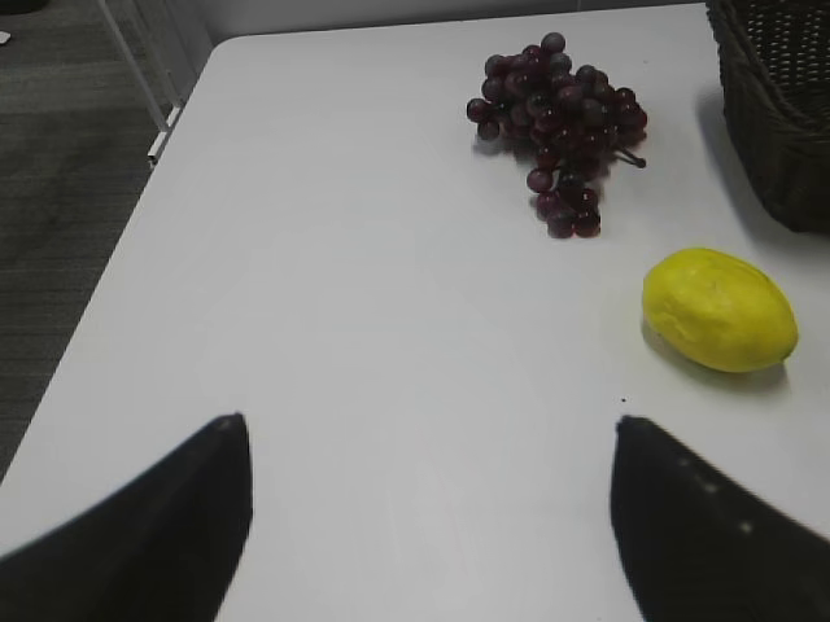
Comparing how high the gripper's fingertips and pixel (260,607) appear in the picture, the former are higher.
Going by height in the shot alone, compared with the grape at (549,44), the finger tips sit lower.
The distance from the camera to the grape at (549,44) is 19 inches.
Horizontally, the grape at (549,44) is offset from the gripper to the right.
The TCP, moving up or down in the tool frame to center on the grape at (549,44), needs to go 3 inches up.
